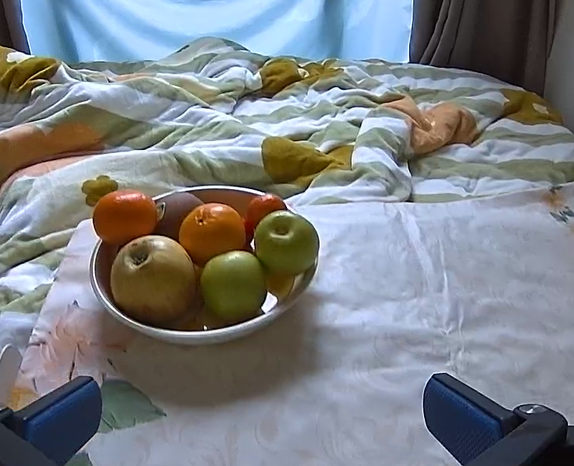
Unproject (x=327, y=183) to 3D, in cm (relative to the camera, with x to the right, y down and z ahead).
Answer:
(6.6, -8.0, 80.4)

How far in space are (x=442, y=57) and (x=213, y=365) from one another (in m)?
1.386

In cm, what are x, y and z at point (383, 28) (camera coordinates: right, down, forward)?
(32.5, -68.5, 156.8)

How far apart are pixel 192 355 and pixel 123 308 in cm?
6.4

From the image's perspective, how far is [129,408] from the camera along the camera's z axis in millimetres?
330

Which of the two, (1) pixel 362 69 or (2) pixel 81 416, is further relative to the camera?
(1) pixel 362 69

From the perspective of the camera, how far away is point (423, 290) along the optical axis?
42.8 cm

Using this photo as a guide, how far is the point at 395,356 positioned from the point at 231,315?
129 millimetres

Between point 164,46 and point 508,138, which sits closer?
point 508,138

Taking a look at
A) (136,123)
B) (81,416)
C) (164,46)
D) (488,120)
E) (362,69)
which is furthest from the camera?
(164,46)

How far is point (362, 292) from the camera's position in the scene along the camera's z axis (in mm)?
426

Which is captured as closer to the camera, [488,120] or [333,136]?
[333,136]

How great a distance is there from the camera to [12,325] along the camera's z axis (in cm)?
59.6

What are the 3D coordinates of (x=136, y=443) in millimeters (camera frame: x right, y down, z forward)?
(-102, 142, 309)

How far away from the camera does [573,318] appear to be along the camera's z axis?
401mm

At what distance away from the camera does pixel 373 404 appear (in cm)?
33.9

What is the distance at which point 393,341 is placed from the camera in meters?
0.383

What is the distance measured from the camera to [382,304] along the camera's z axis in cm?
41.5

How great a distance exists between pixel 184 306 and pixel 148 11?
1.379m

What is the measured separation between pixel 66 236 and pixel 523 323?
0.677 meters

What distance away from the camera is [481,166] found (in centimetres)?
95.8

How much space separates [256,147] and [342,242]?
45.0 cm

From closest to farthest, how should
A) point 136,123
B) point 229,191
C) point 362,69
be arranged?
point 229,191 → point 136,123 → point 362,69
